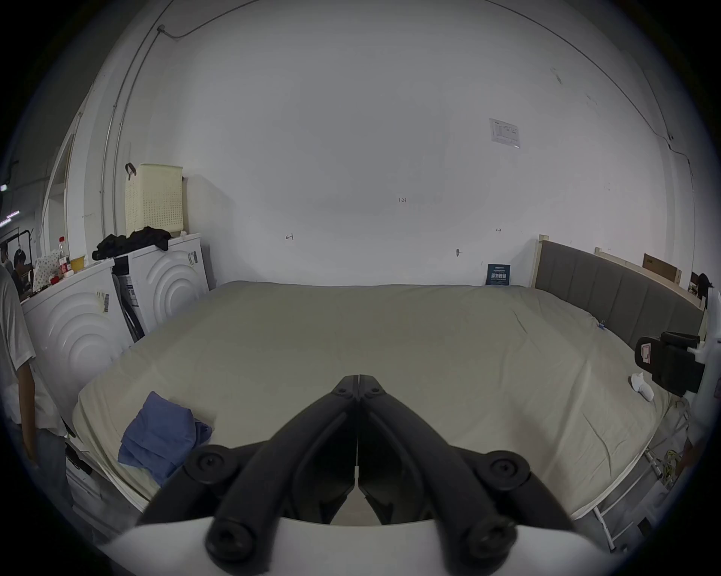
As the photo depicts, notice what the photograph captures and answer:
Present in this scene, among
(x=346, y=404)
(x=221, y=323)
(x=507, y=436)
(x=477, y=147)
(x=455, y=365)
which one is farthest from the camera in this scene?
(x=477, y=147)

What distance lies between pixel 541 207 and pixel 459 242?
686 mm

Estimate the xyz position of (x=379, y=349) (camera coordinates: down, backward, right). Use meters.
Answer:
(0.175, -0.595, 0.052)

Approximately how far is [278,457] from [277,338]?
0.65 m

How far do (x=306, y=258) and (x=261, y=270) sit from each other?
0.31 meters

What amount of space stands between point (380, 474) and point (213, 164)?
162.5 cm

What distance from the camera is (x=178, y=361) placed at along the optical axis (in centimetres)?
47.3

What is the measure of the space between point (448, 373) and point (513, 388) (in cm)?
17.8

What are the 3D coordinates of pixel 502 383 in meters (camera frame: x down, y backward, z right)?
(0.238, -0.424, 0.356)

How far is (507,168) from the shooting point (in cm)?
95.4

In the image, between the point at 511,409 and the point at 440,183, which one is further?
the point at 440,183

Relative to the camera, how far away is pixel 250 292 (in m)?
1.03

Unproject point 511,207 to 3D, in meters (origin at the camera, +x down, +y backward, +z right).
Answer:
(-0.501, -1.033, 0.922)

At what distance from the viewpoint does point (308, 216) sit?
3.690 feet

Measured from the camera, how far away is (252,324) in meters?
0.72

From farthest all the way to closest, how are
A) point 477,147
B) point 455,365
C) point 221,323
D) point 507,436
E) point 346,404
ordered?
1. point 477,147
2. point 221,323
3. point 455,365
4. point 507,436
5. point 346,404

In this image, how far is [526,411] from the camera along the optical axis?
1.068 ft

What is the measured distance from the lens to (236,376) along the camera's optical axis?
1.506 ft

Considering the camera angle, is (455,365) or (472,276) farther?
(472,276)

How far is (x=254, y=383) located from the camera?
44.8cm

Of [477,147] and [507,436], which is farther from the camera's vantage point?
[477,147]

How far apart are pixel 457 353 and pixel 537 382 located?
9.97 inches

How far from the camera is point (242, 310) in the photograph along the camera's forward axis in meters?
0.83
